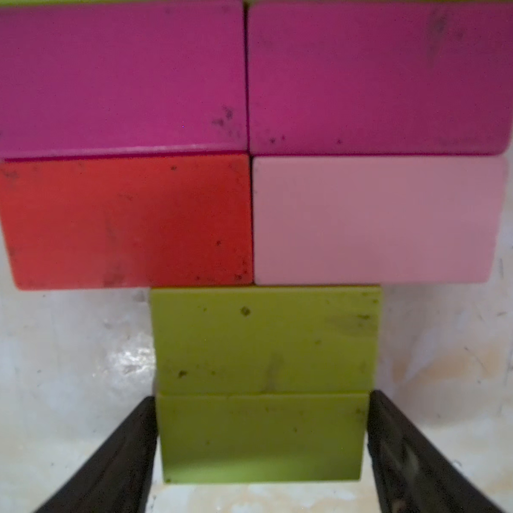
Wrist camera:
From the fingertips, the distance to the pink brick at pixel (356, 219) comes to 6.7cm.
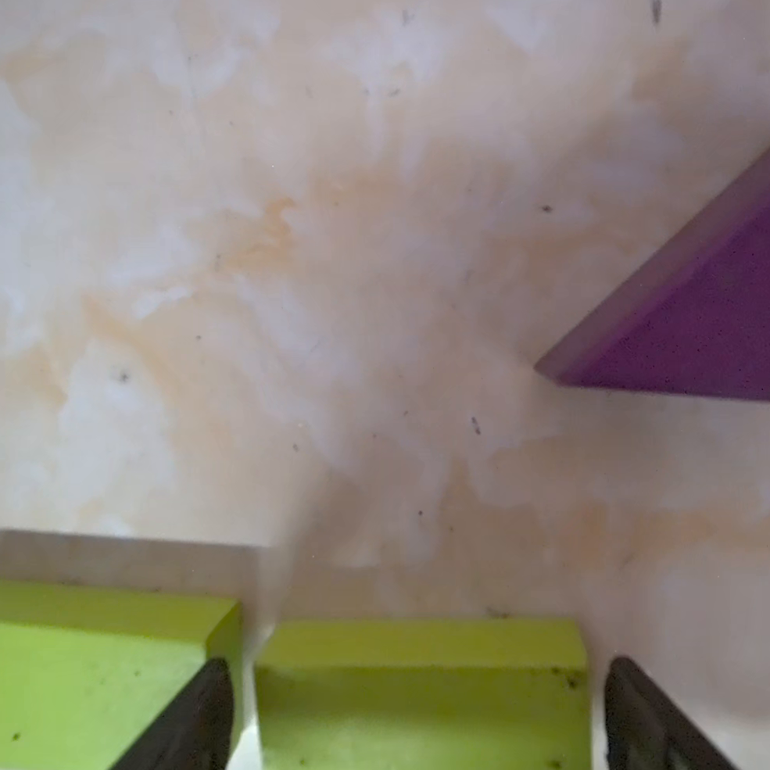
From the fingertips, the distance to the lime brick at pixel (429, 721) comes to 0.5cm.
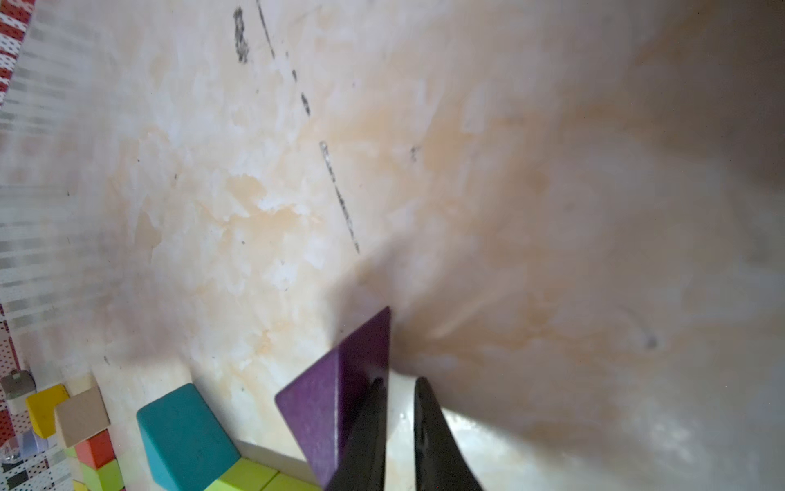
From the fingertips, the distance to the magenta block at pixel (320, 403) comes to 2.7cm.
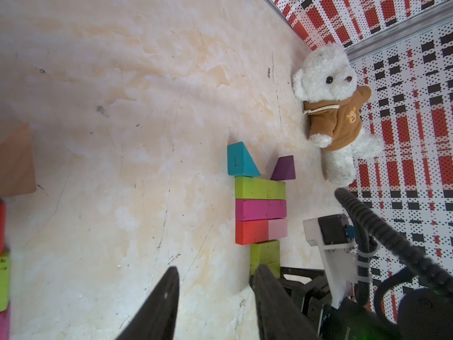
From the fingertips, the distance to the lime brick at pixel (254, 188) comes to 19.8cm.
